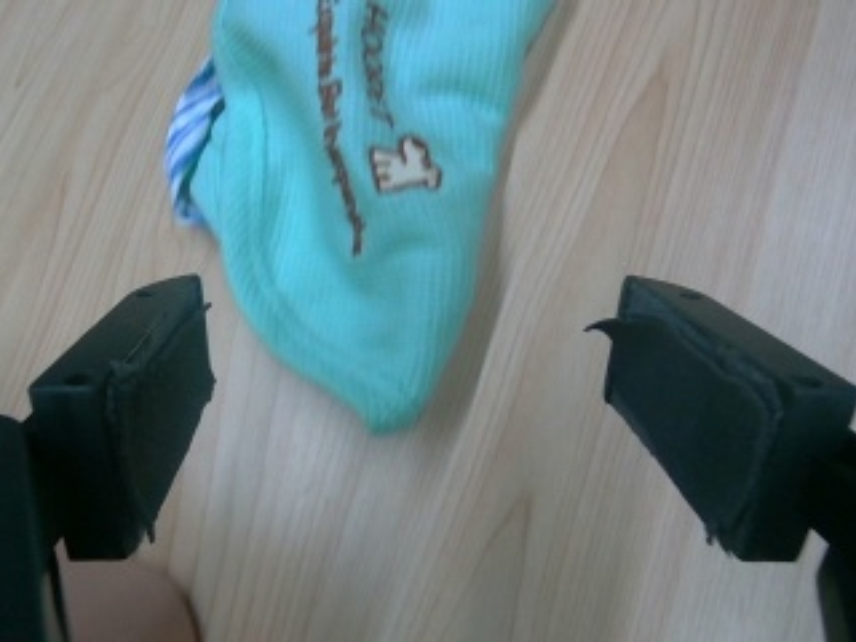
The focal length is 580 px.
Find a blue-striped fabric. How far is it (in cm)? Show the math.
Pixel: (201, 100)
Endpoints: (177, 218), (206, 60)
Apparent span = √((206 − 177)² + (218 − 60)²) = 161 px
True span ≈ 6.3 cm
Depth = focal length × true span ÷ apparent span = 580 × 6.3 ÷ 161 = 22.7 cm
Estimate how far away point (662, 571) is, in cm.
15.6
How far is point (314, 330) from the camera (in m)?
0.18
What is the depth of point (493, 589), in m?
0.17
